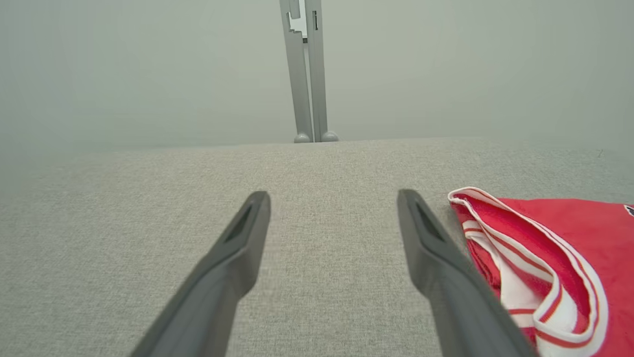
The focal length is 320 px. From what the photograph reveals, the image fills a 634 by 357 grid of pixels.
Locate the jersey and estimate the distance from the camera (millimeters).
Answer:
(607,293), 202 millimeters

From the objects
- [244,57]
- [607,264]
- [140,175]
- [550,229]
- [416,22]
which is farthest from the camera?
[244,57]

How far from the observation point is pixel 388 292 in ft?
0.787

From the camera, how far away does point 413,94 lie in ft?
2.306

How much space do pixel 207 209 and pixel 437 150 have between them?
29.4cm

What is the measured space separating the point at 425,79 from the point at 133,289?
64.7cm

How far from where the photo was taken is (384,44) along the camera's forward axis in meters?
0.650

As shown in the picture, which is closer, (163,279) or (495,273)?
(495,273)

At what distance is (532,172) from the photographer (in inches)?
14.37

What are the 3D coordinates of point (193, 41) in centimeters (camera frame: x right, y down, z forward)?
(-25.8, -28.6, 66.5)

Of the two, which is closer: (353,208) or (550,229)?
(550,229)

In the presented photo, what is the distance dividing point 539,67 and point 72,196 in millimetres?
839

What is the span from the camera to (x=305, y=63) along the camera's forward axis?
68.3cm

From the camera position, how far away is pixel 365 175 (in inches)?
14.60

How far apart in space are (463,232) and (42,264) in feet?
1.253

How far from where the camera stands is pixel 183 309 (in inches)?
2.61

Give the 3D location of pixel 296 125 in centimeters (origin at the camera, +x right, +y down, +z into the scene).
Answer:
(-4.8, -12.6, 76.2)

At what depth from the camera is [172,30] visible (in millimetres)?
654
